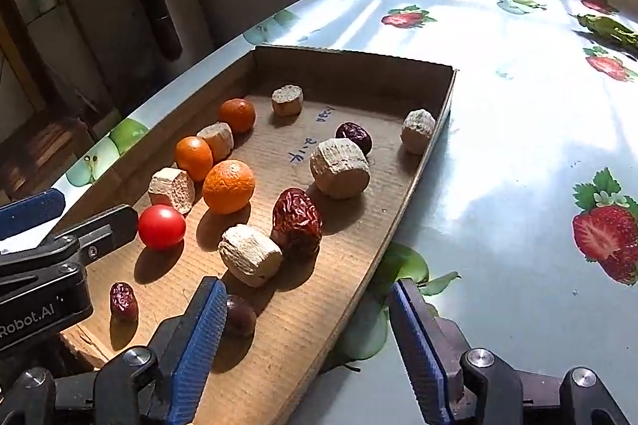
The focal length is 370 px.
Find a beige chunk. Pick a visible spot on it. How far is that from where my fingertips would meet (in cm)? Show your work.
Where the fingertips would meet: pixel (308, 289), depth ≈ 12.9 cm
Beige chunk: pixel (339, 165), depth ≈ 21.5 cm
Forward = object depth − fingertip depth = 21.5 − 12.9 = 8.6 cm
Right of the fingertips ≈ 1.9 cm
Down from the fingertips ≈ -5.0 cm
Straight-line distance = √(forward² + right² + down²) = √(8.6² + 1.9² + (-5.0)²) = 10.1 cm
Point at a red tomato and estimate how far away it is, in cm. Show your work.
Position in the image: (162, 227)
Edges: (161, 204), (161, 249)
Size in pixels = 249 − 204 = 45 px
True size ≈ 2.8 cm
Distance = focal length × true size / size in pixels = 370 × 2.8 / 45 = 23.0 cm
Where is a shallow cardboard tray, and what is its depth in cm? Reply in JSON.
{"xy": [256, 384], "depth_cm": 16.1}
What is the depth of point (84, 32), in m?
1.543
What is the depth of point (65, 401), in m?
0.062
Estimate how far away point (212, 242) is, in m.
0.228
